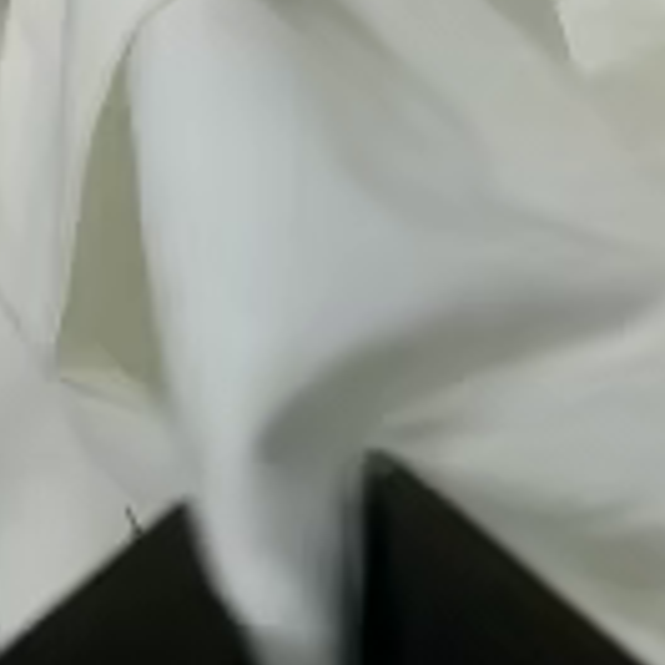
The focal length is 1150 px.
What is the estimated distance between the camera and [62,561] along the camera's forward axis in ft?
1.386

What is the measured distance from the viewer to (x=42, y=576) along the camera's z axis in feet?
1.388

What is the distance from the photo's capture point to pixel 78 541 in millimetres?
424

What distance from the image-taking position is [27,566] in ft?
1.406

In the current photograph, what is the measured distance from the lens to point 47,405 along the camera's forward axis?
46.7 cm

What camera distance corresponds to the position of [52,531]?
43.2 cm

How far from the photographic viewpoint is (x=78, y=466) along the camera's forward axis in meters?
0.444

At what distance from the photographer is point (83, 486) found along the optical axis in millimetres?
437
